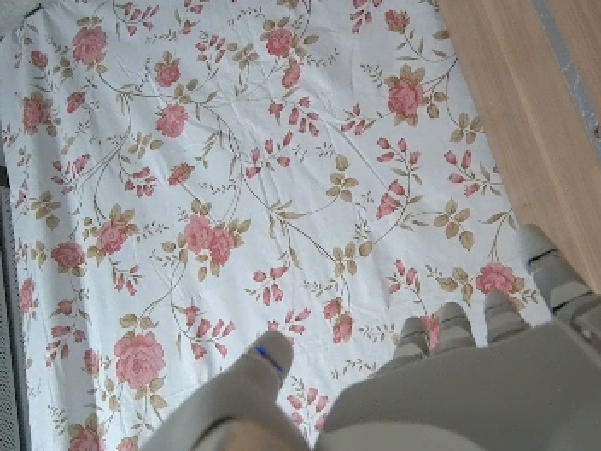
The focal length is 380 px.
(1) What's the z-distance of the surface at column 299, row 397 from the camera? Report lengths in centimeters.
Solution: 51.9 cm
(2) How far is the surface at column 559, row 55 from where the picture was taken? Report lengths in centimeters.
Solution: 24.7 cm
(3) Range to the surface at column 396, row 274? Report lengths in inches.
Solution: 20.0 in
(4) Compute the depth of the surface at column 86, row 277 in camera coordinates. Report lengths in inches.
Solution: 27.7 in
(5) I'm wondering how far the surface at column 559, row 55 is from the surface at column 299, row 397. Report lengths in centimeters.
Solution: 46.4 cm
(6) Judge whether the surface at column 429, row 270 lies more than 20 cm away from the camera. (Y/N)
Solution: Y
